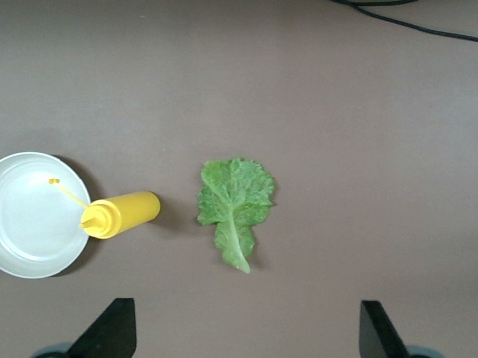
If this image were rotated 180 degrees, on which side of the yellow squeeze bottle near (121, 214) would the lettuce leaf be, left or right? -> left
Suppose the lettuce leaf is dragged straight away from the yellow squeeze bottle near (121, 214). Which way does it move in the camera's view, right or left? -> right
